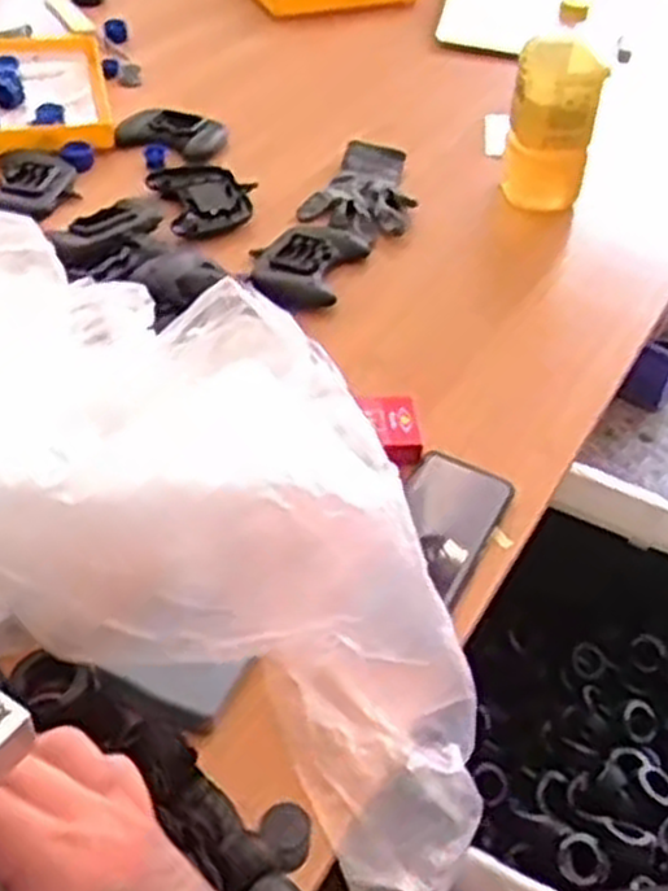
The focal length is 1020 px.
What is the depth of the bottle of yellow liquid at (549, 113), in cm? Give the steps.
Edge pixels: (572, 37), (528, 212)
Real size ≈ 18.7 cm
Size in the image = √((572 − 528)² + (212 − 37)²) = 180 px
Distance = focal length × real size ÷ size in the image = 1020 × 18.7 ÷ 180 = 106.0 cm
